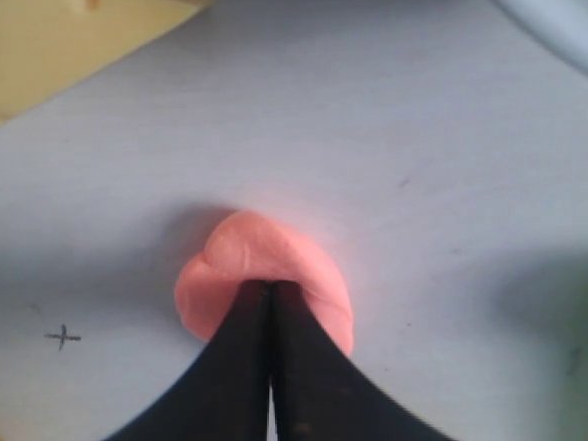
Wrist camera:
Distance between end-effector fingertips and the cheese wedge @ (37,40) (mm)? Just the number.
79

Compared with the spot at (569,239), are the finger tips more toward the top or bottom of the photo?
bottom

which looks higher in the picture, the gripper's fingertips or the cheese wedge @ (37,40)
the cheese wedge @ (37,40)

